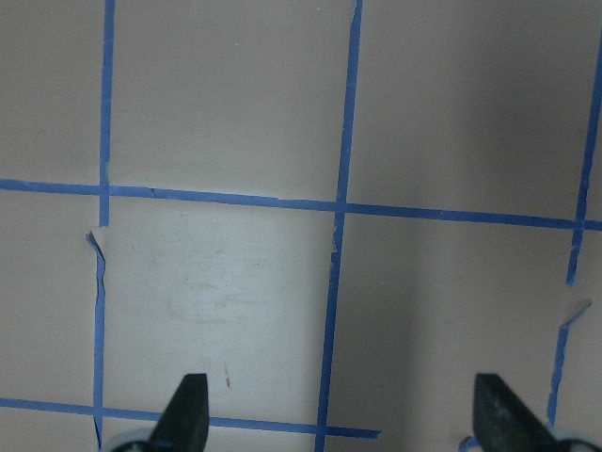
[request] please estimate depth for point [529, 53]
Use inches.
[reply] Approximately 16.5in.
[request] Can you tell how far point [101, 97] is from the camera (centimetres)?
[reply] Approximately 42.9cm.
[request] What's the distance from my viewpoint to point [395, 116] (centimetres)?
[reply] Approximately 42.7cm.
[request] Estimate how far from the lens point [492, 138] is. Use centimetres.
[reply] Approximately 42.8cm.
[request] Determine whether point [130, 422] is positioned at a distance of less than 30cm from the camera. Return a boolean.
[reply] False
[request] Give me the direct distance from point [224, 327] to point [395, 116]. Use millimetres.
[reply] Approximately 275mm.
